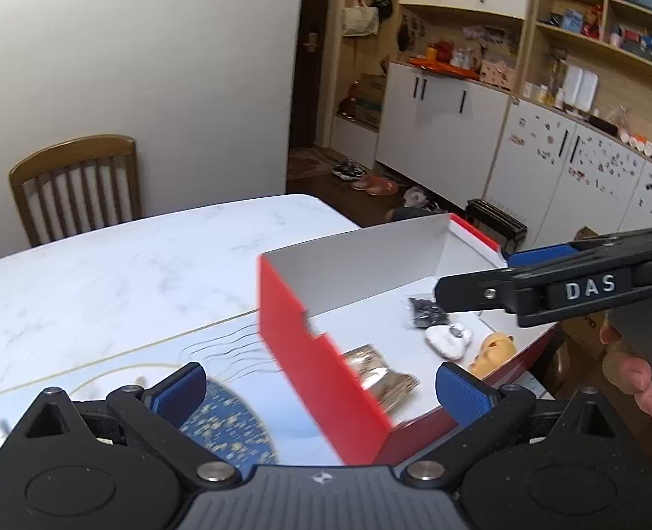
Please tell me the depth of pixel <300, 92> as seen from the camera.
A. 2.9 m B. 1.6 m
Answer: A
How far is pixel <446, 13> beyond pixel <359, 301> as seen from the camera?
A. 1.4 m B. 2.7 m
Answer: A
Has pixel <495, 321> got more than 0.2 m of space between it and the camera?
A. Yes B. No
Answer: A
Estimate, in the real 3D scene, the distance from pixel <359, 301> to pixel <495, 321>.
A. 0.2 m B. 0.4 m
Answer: A
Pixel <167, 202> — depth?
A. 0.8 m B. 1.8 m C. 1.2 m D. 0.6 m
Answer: C
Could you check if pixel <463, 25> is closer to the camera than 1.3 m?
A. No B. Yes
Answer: A
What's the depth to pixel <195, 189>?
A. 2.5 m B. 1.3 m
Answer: B
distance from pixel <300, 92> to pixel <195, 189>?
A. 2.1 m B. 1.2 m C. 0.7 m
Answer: A
